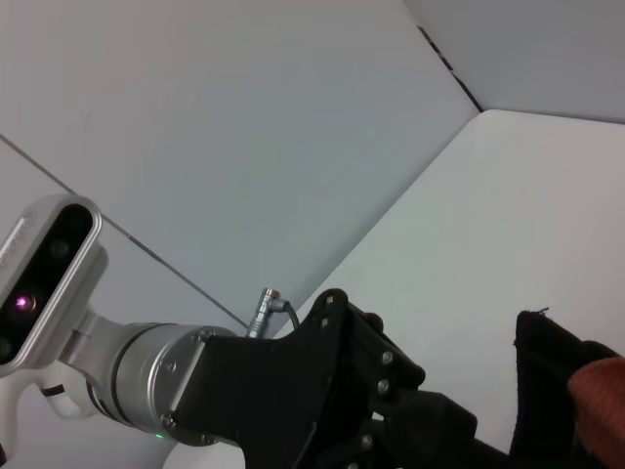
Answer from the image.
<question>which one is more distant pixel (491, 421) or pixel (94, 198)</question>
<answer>Pixel (94, 198).</answer>
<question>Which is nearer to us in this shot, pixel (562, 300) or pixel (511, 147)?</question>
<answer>Pixel (562, 300).</answer>
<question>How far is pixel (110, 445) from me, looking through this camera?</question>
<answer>722mm.</answer>
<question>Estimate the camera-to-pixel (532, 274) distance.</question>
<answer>518mm.</answer>
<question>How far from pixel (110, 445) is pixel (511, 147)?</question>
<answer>590mm.</answer>
